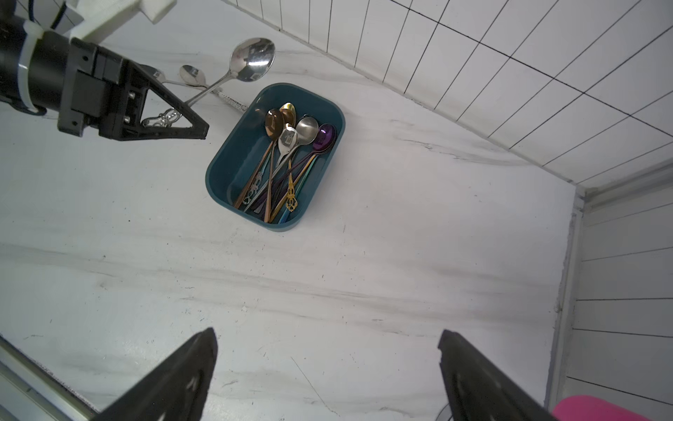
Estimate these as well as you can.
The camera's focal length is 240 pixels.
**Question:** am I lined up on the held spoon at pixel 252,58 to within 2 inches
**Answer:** no

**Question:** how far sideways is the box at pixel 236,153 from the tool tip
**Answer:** 16.0 centimeters left

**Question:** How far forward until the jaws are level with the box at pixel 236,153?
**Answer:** roughly 34.2 centimeters

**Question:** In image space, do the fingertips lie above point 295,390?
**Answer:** yes

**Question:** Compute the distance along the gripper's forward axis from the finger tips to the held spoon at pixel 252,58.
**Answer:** roughly 24.6 centimeters

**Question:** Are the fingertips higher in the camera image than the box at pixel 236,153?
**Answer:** no

